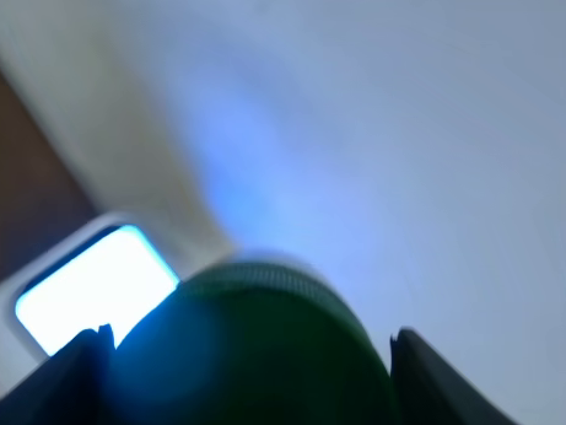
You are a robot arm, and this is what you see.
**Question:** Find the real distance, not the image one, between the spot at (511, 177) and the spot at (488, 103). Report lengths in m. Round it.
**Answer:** ~0.03 m.

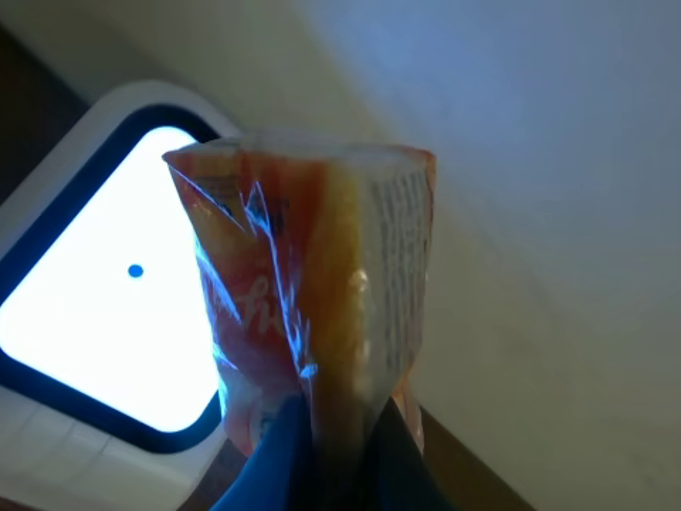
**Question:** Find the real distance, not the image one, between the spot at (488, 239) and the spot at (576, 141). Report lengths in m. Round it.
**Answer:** ~0.06 m.

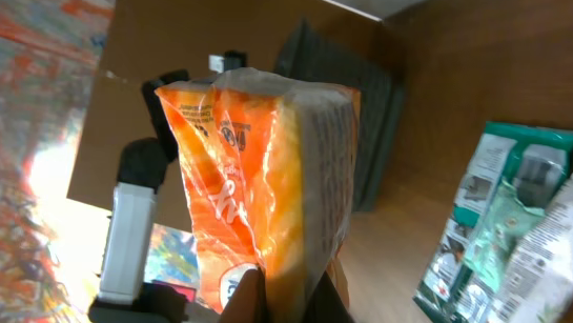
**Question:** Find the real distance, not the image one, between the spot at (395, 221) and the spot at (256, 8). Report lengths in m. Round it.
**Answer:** ~0.75 m.

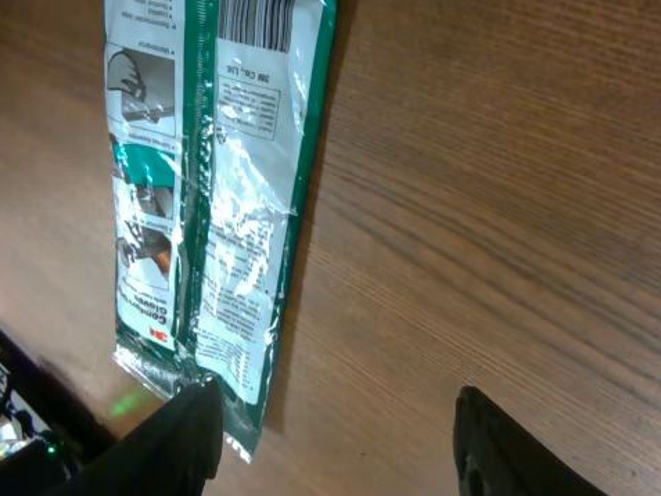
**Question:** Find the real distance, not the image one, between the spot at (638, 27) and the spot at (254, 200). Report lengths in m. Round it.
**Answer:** ~0.17 m.

